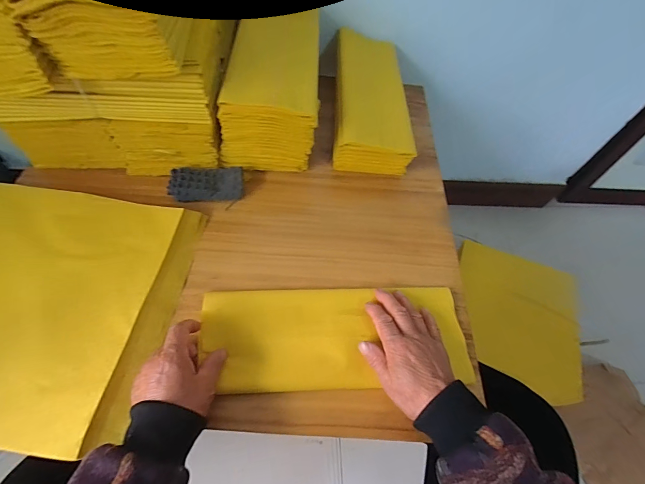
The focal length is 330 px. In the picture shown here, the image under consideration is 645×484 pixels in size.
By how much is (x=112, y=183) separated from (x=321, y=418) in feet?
1.471

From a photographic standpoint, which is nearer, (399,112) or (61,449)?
(61,449)

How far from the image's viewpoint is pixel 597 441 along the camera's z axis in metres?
0.742

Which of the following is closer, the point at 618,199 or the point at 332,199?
the point at 332,199

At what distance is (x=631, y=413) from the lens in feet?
2.547

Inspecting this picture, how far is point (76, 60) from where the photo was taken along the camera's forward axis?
0.370m

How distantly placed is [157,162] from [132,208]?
9.0 centimetres

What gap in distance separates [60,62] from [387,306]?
47.6 centimetres

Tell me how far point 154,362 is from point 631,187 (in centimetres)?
150.7

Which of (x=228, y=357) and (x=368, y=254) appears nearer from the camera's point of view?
(x=228, y=357)

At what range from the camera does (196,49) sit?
15.78 inches

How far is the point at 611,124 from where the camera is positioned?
0.847m

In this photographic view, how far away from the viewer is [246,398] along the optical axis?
1.176 feet

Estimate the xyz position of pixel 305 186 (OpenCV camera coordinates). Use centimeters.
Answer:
(-2.8, -9.1, 53.4)

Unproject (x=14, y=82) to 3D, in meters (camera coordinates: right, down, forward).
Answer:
(-0.349, -0.181, 0.369)

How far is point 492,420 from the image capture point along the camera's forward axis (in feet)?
0.969

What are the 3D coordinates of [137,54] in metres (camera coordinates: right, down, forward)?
(-0.207, -0.210, 0.363)

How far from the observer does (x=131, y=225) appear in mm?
442

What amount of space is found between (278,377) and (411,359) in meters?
0.149

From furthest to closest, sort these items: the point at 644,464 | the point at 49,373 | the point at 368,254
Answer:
the point at 644,464, the point at 368,254, the point at 49,373

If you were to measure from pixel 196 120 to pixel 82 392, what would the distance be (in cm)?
35.4

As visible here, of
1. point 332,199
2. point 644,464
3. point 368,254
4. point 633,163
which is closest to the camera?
point 368,254

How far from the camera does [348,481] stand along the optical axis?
0.710 metres
